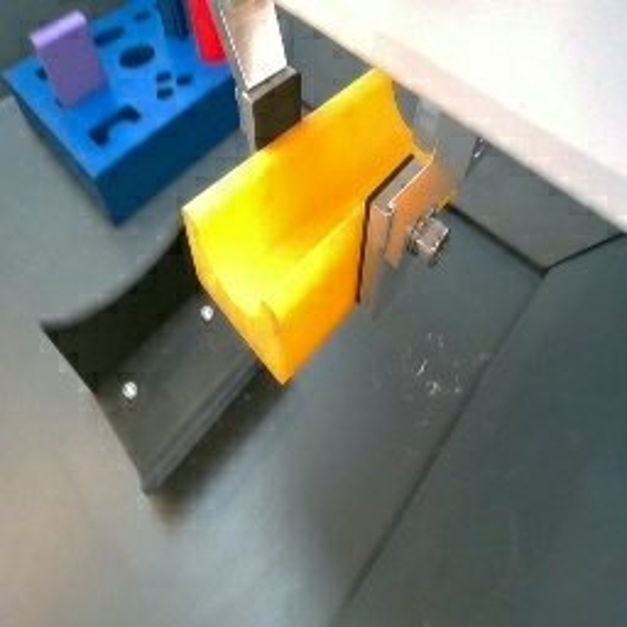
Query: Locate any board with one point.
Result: (118, 111)
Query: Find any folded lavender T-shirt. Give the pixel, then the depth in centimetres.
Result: No folded lavender T-shirt visible.
